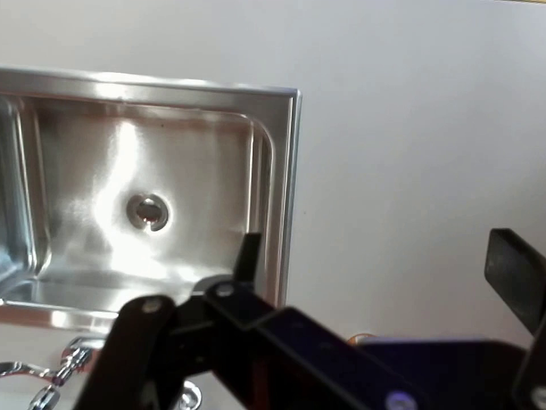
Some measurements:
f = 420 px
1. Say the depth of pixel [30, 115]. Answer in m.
0.636 metres.
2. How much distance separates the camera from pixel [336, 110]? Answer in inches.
19.4 inches.
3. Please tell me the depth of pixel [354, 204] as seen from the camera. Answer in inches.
20.7 inches.
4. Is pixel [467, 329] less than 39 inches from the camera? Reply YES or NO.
YES.
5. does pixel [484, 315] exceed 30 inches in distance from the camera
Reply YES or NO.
NO.
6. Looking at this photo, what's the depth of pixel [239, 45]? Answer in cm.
48.4 centimetres.
